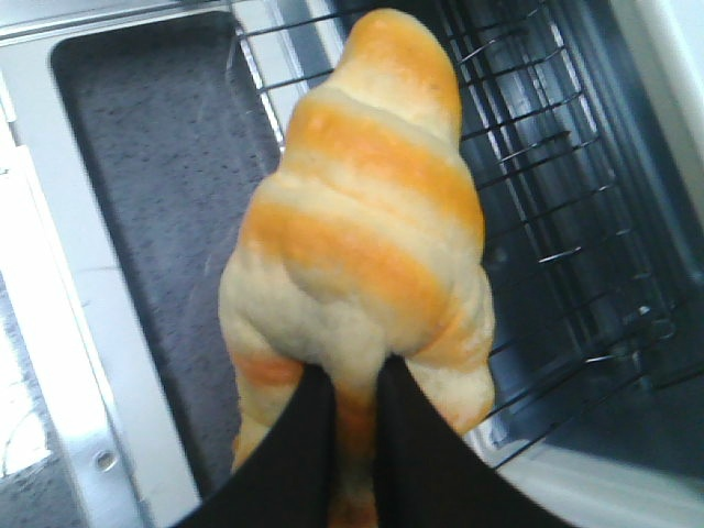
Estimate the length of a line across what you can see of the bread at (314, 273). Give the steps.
Physical size ≈ 5.9 cm
Opposite edges: (221, 283), (480, 257)
Size in pixels = sqrt((480 - 221)^2 + (283 - 257)^2) = 260 px
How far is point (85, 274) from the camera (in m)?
0.226
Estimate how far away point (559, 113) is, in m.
0.346
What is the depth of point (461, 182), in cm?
12.6
